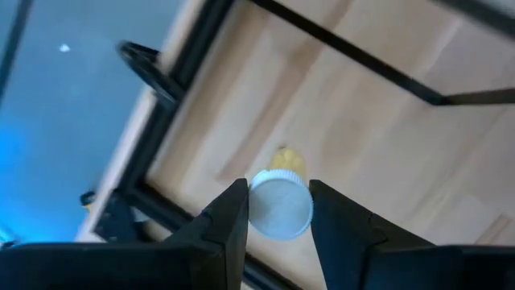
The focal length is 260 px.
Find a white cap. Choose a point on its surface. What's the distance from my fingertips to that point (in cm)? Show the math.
Where the fingertips would meet: at (283, 192), depth ≈ 11.0 cm
White cap: at (279, 194), depth ≈ 9.4 cm
Ahead = object depth − fingertip depth = 9.4 − 11.0 = -1.6 cm
Right of the fingertips ≈ -0.3 cm
Down from the fingertips ≈ -0.2 cm
Total distance = √(ahead² + right² + down²) = √((-1.6)² + (-0.3)² + (-0.2)²) = 1.6 cm
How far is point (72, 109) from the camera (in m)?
1.25
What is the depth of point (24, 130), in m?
1.33
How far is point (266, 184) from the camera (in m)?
0.09
